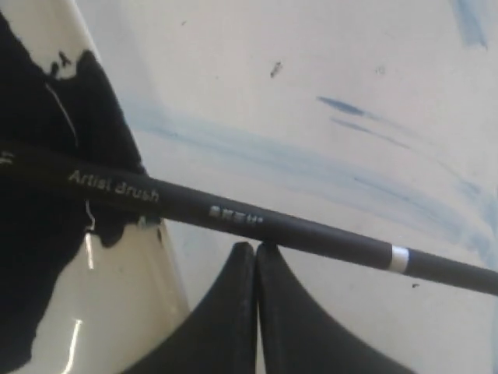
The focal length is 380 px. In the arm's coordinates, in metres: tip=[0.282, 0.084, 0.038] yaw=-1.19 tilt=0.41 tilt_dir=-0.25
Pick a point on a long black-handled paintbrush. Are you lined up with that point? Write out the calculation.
Long black-handled paintbrush: at (233, 214)
Where the gripper would land: (231, 255)
Error right in the picture ≈ -0.009 m
Error up in the picture ≈ 0.022 m
Picture right, in the arm's axes = (cos(yaw), sin(yaw)) = (cos(-1.19), sin(-1.19)) = (0.372, -0.928)
Picture up, in the arm's axes = (-sin(yaw), cos(yaw)) = (0.928, 0.372)
Move = error right × picture right + error up × picture up = -0.009 × (0.372, -0.928) + 0.022 × (0.928, 0.372) = (0.017, 0.017) m
New position = tip + move = (0.282, 0.084) + (0.017, 0.017) = (0.299, 0.101) m
Length of the move = √(0.017² + 0.017²) = 0.024 m
Lined up (within 0.02 m)? 0.024 ≥ 0.02, so no
